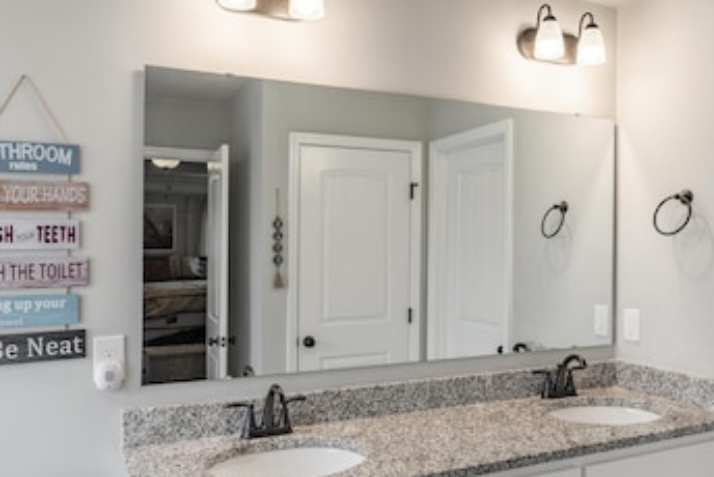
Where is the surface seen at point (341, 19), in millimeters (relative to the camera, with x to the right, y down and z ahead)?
(-49, -680, 2161)

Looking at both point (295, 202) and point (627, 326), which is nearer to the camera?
point (295, 202)

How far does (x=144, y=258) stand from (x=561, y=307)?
5.06ft

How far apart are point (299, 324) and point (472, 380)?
0.68 meters

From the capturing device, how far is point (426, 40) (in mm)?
2304

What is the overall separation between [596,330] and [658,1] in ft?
4.05

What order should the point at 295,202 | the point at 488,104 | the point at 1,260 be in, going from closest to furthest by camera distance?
the point at 1,260 < the point at 295,202 < the point at 488,104

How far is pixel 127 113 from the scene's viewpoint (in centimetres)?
185

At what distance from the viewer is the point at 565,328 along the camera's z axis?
2.49 meters

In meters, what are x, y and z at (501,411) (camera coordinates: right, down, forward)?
(0.49, 0.59, 2.15)

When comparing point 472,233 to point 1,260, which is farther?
point 472,233

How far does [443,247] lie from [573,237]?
1.96ft

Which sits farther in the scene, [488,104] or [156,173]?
[488,104]

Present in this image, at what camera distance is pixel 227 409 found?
186 centimetres

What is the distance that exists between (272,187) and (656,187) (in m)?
1.44

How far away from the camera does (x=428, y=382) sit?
2.17m

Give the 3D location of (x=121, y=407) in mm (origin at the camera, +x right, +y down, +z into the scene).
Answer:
(-655, 472, 1770)

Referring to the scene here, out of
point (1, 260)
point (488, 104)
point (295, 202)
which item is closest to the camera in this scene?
point (1, 260)

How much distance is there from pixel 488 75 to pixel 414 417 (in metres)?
1.24

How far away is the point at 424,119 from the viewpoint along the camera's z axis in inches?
89.1

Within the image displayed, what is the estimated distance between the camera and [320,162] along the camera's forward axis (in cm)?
208

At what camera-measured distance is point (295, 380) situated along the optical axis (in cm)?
200

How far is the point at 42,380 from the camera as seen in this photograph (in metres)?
1.70
